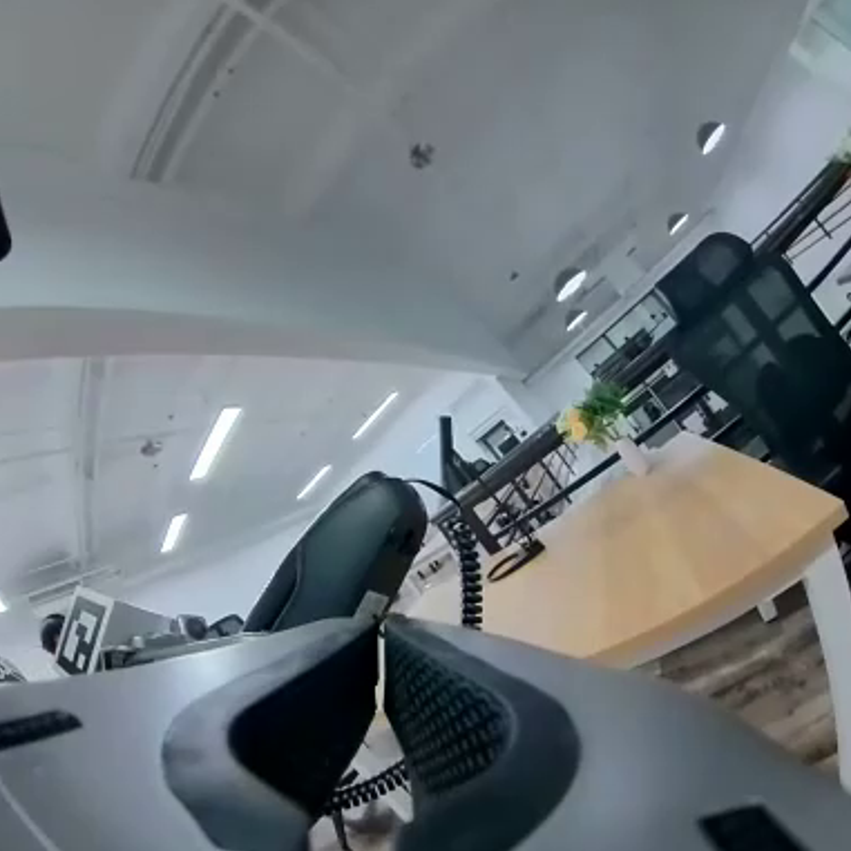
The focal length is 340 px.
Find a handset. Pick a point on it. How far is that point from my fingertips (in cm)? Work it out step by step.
Where the fingertips would meet: at (366, 605), depth ≈ 10.7 cm
Handset: at (331, 552), depth ≈ 17.1 cm
Forward = object depth - fingertip depth = 17.1 - 10.7 = 6.4 cm
Right of the fingertips ≈ -2.2 cm
Down from the fingertips ≈ 0.3 cm
Total distance = √(forward² + right² + down²) = √(6.4² + (-2.2)² + 0.3²) = 6.8 cm
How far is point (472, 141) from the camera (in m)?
2.329
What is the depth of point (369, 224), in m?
2.651
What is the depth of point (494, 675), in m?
0.068
